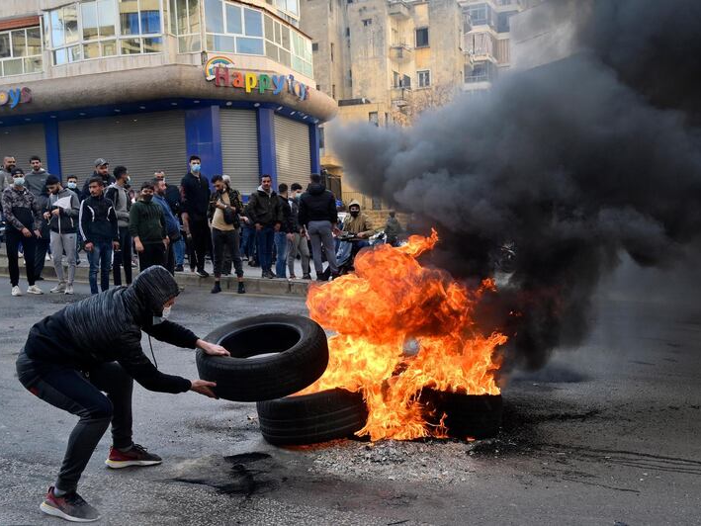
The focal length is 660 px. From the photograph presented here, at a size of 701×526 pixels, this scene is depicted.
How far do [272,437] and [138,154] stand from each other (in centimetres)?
2223

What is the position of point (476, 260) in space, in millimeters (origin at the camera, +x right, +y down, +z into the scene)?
(1106, -22, 5845)

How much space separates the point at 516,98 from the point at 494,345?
92.0 inches

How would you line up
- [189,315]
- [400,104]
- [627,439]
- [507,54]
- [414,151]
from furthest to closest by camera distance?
[400,104]
[189,315]
[507,54]
[414,151]
[627,439]

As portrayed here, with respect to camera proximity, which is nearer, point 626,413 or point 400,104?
point 626,413

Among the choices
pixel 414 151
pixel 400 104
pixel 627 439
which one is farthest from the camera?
pixel 400 104

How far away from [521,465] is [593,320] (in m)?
4.23

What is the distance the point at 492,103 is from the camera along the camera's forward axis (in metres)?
6.26

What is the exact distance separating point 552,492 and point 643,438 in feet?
4.43

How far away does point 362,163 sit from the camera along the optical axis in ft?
21.7

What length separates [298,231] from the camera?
13.7 meters

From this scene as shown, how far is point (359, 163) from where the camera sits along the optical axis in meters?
6.62

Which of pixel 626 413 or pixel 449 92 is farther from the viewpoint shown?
pixel 449 92

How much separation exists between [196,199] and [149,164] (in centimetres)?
1336

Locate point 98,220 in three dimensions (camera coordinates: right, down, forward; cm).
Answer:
(-416, -69, 1087)

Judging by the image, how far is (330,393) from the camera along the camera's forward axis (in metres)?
4.89

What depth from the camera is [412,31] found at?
54.9 m

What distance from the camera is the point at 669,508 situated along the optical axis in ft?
12.7

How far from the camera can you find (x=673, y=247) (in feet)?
20.3

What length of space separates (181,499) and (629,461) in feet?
9.86

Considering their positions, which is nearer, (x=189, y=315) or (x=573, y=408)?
(x=573, y=408)

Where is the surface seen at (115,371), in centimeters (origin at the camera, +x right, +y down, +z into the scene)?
(-161, 74, 451)

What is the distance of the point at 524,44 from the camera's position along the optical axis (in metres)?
6.96
